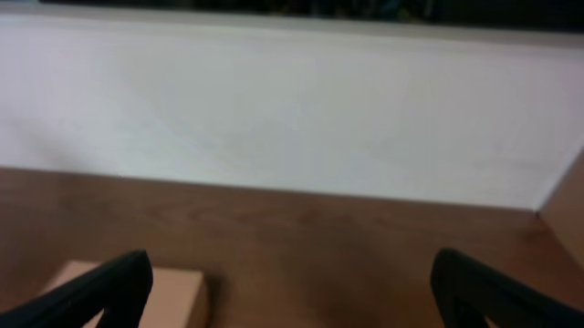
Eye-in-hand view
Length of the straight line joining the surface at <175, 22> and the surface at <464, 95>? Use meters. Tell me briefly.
As the crow flies, the surface at <175, 22> to the surface at <464, 95> is 0.548 m.
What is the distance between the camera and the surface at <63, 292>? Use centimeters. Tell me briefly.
The range from the camera to the surface at <63, 292> is 6.5 cm.
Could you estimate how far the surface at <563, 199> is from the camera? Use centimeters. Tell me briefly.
The surface at <563, 199> lies at roughly 63.1 cm from the camera.
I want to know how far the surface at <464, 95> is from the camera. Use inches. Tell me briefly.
Relative to the camera, the surface at <464, 95> sits at a depth of 21.9 in.
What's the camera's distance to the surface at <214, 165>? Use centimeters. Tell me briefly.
The surface at <214, 165> lies at roughly 69.8 cm from the camera.
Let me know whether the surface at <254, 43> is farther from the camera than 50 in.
Nope
